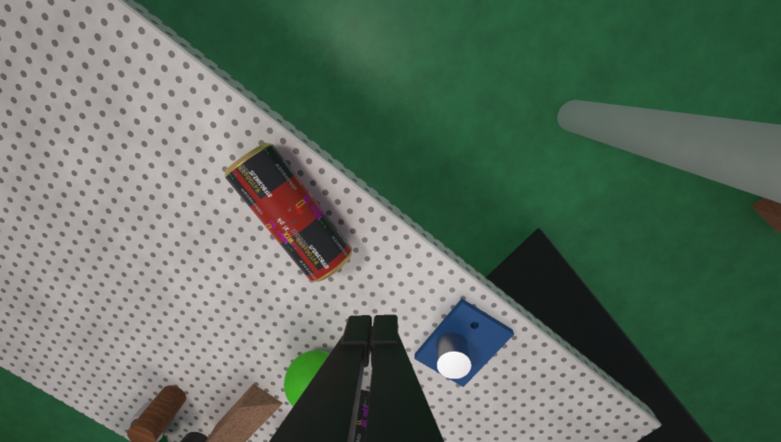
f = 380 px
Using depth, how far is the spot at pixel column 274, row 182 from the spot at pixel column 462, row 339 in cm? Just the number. 25.7
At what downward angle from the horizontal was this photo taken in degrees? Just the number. 69
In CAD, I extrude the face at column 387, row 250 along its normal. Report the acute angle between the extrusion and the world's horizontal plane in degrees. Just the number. 90
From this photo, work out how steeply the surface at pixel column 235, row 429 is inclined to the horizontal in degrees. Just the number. 38
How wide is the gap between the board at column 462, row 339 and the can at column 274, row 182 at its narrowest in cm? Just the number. 13.0
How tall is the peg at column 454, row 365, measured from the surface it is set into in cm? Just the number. 3.2
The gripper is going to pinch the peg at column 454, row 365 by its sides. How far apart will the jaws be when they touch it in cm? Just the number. 3.5
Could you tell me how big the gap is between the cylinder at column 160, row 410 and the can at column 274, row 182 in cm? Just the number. 27.2
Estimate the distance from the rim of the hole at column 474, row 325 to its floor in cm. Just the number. 0.8
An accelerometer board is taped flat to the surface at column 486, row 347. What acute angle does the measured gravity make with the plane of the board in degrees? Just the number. 90
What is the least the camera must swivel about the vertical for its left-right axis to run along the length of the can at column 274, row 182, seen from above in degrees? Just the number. 56
